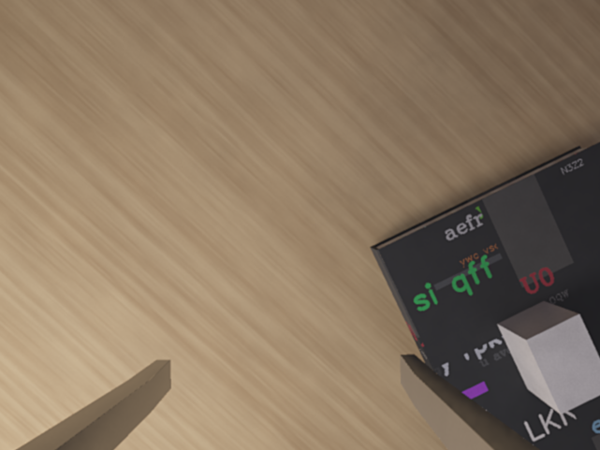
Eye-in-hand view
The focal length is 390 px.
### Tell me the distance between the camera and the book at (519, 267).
about 9.5 in

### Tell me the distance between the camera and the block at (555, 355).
about 8.3 in

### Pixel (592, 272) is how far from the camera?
about 9.5 in

